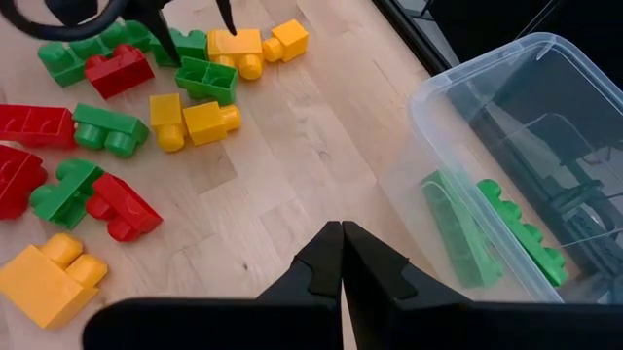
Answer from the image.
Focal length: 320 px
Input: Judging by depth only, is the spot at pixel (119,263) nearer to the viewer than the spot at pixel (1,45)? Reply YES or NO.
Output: YES
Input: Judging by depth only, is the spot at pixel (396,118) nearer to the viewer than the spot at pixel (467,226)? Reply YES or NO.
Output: NO
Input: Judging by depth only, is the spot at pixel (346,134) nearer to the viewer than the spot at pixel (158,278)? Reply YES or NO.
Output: NO
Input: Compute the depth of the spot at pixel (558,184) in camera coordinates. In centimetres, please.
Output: 33.6
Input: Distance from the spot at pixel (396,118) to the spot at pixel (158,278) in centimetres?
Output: 32.8
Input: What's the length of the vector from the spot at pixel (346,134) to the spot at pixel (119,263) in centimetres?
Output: 27.9
